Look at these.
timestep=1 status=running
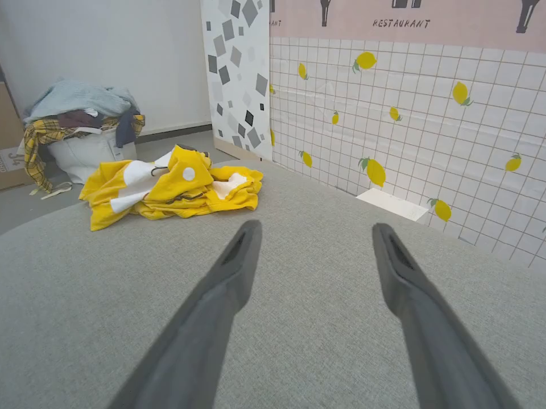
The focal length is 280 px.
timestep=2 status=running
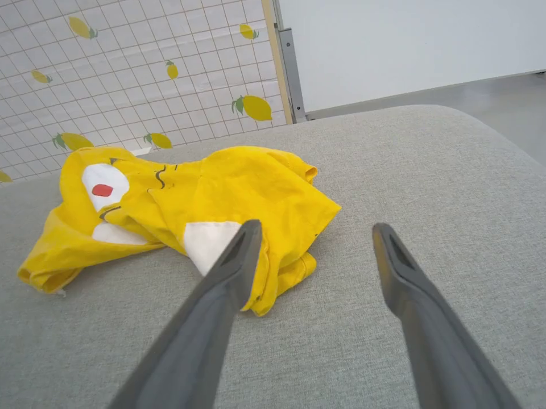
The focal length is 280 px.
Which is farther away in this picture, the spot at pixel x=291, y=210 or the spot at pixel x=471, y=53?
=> I think the spot at pixel x=471, y=53.
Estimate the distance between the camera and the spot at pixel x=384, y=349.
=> About 18.1 cm.
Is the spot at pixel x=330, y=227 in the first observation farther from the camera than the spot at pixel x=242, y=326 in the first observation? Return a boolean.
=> true
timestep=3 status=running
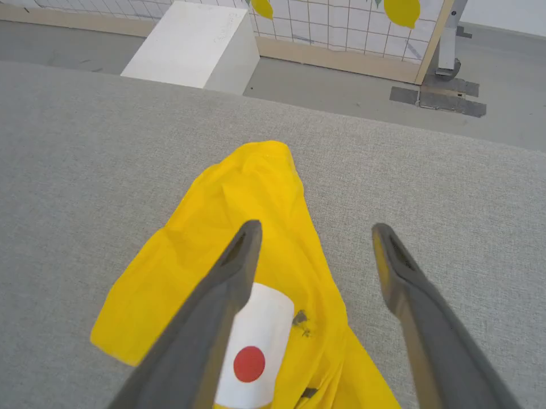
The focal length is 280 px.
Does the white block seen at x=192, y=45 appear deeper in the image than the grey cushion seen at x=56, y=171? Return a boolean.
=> true
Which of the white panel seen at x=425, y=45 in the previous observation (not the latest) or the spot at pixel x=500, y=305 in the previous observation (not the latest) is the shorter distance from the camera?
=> The spot at pixel x=500, y=305 in the previous observation (not the latest) is closer to the camera.
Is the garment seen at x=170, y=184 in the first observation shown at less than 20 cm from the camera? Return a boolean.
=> false
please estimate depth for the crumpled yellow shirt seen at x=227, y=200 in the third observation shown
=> I'd estimate 22.9 cm.
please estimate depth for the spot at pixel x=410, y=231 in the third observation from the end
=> It's about 38.8 cm away.
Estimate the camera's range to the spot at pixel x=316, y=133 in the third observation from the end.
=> Close to 111.7 cm.
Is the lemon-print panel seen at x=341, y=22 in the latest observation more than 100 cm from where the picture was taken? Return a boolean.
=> false
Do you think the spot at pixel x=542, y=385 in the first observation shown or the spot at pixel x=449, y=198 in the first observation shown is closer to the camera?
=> The spot at pixel x=542, y=385 in the first observation shown is in front.
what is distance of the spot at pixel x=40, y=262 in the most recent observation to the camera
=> About 27.3 cm from the camera.
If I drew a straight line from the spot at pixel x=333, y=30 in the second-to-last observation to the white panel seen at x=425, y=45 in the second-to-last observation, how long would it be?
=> Around 33.5 cm, point to point.
